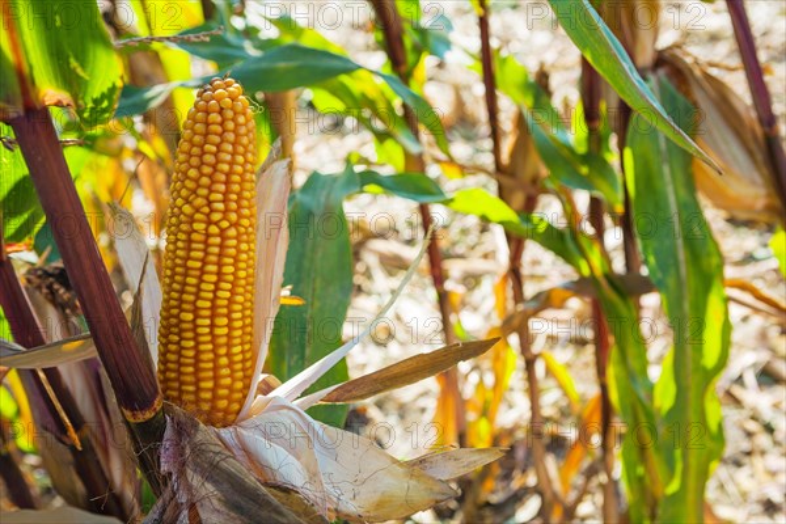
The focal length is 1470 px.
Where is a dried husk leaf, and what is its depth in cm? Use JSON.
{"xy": [93, 417], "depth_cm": 91.5}
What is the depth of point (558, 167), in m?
1.093
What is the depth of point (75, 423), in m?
0.899
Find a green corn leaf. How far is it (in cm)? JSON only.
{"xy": [316, 284], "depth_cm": 100.2}
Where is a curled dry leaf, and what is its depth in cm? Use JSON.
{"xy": [343, 465], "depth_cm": 79.1}
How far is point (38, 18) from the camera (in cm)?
74.3
